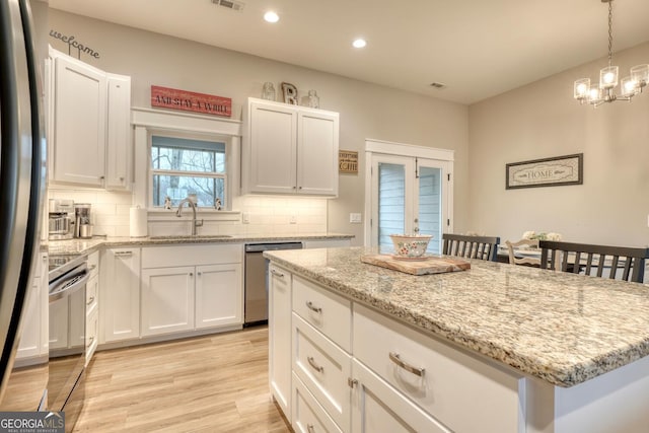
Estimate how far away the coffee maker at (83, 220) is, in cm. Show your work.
Edges: (83, 203), (83, 238)
Real span ~ 30.1 cm
Apparent span = 238 - 203 = 35 px
Focal length ~ 320 px
Depth = focal length * real span / apparent span = 320 * 30.1 / 35 = 275.2 cm
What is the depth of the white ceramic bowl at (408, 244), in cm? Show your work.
Edges: (390, 237), (432, 237)
Real span ~ 18.6 cm
Apparent span = 432 - 390 = 42 px
Depth = focal length * real span / apparent span = 320 * 18.6 / 42 = 141.7 cm
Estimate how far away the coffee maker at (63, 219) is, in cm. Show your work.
Edges: (62, 199), (61, 239)
Real span ~ 31.8 cm
Apparent span = sqrt((62 - 61)**2 + (239 - 199)**2) = 40 px
Depth = focal length * real span / apparent span = 320 * 31.8 / 40 = 254.4 cm
